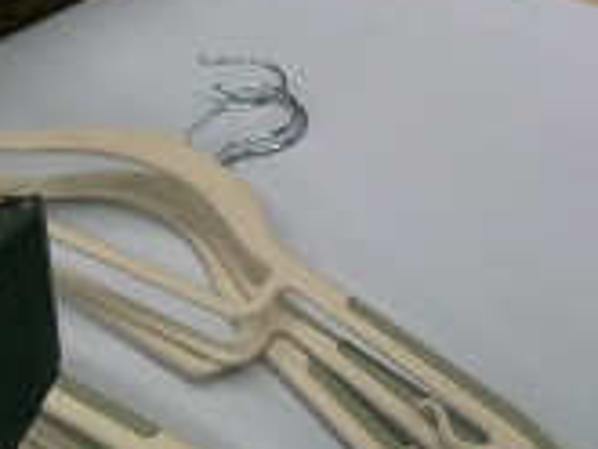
point <556, 414> z-depth = 25.8 centimetres
point <277, 309> camera range = 29.7 centimetres
depth reading for point <143, 425> = 25.8 centimetres
